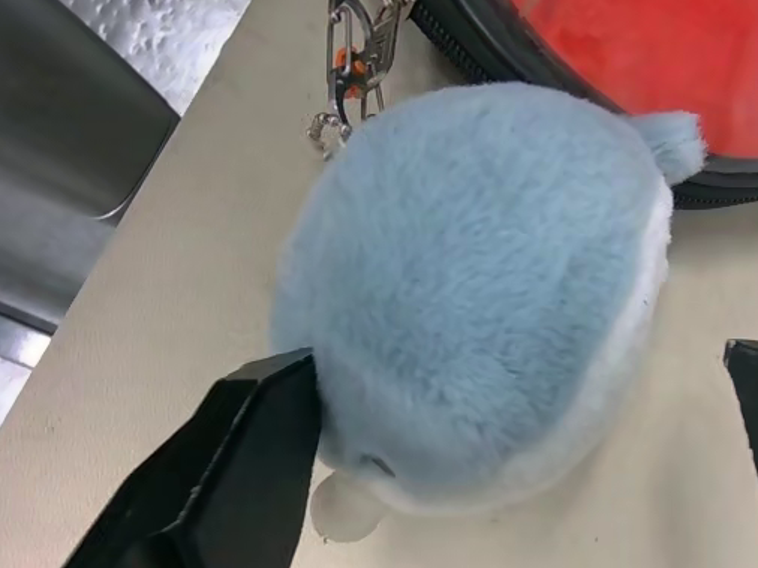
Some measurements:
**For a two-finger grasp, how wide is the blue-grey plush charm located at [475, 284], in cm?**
about 5.9 centimetres

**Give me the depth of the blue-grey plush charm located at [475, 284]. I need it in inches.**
about 3.4 inches

